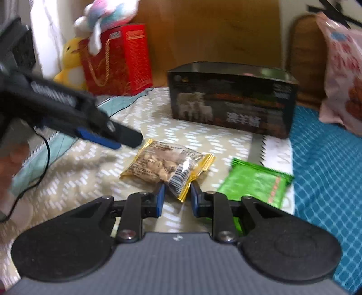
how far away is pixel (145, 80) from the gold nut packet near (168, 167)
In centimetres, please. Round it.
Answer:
38 centimetres.
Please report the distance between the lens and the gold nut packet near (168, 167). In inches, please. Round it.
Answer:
5 inches.
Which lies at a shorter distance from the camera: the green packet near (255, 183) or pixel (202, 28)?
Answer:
The green packet near (255, 183).
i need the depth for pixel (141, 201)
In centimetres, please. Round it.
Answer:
9 centimetres.
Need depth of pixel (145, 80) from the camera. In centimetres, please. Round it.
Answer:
44 centimetres.
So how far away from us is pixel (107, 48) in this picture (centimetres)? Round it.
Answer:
36 centimetres.
